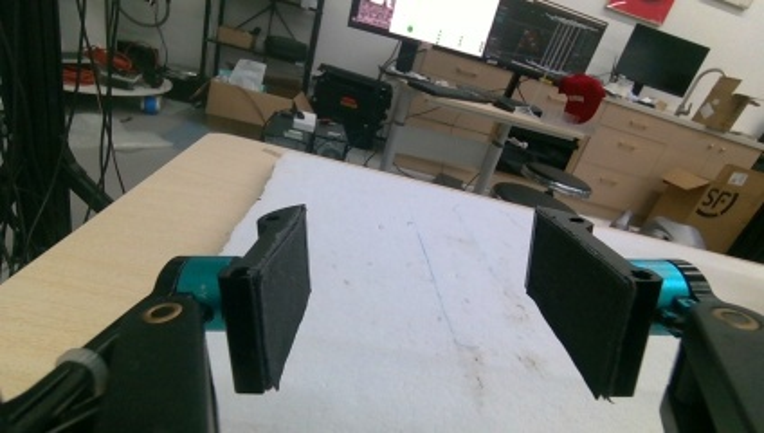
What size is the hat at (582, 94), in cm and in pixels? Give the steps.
Real span: about 19.2 cm
Endpoints: (577, 75), (589, 119)
Span in the image = sqrt((589 - 577)^2 + (119 - 75)^2) = 46 px
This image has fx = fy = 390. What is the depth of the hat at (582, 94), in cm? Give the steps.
Depth = focal length * real span / span in the image = 390 * 19.2 / 46 = 162.8 cm
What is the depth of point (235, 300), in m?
0.069
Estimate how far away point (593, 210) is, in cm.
304.0
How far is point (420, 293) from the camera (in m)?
0.252
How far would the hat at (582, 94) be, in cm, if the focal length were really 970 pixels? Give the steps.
Depth = focal length * real span / span in the image = 970 * 19.2 / 46 = 404.9 cm
